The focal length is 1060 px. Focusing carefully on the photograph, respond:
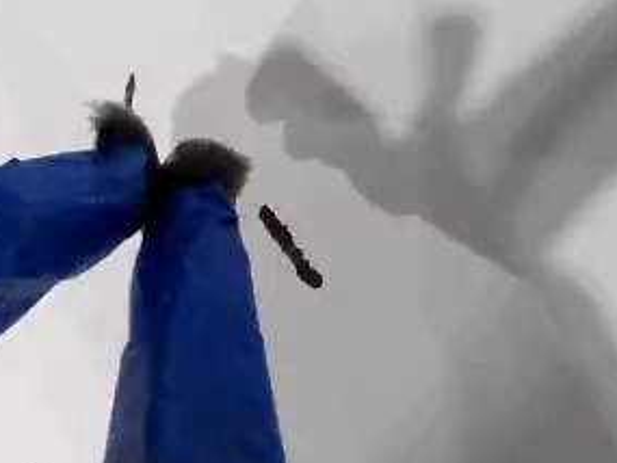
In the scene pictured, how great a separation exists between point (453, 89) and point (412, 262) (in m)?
0.027

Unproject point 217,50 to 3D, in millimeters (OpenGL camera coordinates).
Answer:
(-15, 30, -177)

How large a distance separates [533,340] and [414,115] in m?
0.037

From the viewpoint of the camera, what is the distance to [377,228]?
6.61 inches

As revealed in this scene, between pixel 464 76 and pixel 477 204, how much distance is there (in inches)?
0.72

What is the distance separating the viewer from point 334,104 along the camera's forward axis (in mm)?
168

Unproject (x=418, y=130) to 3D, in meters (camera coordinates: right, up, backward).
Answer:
(0.016, 0.015, -0.162)

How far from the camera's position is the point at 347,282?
0.172 metres

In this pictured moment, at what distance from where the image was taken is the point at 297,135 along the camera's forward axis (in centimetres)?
17.2

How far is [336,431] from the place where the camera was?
178 mm

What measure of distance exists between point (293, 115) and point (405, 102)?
1.9cm

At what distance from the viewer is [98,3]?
18.8 cm

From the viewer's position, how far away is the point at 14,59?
200 millimetres

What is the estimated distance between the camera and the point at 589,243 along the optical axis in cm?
15.3

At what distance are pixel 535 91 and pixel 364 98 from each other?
25 mm

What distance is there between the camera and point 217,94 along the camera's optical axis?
0.178m

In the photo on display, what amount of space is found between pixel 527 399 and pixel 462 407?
0.033ft

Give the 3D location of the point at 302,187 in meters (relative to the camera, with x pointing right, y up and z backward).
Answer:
(-0.001, 0.007, -0.173)
